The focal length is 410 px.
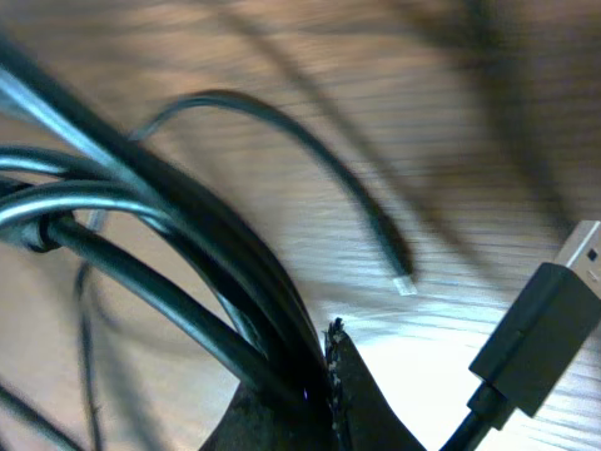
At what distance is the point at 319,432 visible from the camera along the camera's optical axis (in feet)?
0.198

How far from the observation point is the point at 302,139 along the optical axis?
0.164 meters

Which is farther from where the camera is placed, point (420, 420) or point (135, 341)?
point (135, 341)

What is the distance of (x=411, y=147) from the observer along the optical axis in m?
0.146

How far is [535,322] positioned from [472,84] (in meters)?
0.082

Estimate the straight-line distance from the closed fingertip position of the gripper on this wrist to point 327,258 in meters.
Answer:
0.074

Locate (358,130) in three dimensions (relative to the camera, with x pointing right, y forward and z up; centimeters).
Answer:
(2.2, 15.4, 3.6)

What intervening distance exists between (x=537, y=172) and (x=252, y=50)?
0.388 feet

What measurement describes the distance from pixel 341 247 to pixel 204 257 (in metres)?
0.091

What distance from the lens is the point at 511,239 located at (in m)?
0.136

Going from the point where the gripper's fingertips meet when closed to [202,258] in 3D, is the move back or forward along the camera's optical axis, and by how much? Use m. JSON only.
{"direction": "back", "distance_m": 0.017}

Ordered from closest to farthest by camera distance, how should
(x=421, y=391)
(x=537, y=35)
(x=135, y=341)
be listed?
(x=537, y=35), (x=421, y=391), (x=135, y=341)

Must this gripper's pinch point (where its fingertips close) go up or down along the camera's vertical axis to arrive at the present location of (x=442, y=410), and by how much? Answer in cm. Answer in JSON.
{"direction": "down", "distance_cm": 3.4}

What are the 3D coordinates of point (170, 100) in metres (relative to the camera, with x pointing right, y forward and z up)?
(-0.062, 0.191, 0.059)

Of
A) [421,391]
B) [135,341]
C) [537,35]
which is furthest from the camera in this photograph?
[135,341]

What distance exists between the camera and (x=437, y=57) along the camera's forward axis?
0.139 m

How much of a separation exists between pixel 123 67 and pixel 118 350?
0.152 m

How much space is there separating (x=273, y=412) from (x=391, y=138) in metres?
0.110

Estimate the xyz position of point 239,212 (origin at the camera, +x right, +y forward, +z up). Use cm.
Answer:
(-2.7, 18.1, 0.6)

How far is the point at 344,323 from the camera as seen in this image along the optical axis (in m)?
0.165

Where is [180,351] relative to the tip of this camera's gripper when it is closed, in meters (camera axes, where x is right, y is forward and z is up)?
(-0.059, 0.111, -0.030)

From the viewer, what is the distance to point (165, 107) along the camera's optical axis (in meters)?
0.193

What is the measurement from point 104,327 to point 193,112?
13.4cm

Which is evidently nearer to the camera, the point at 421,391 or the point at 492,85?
the point at 492,85

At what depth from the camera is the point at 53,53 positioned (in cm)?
22.4

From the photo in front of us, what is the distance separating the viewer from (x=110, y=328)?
0.227 m
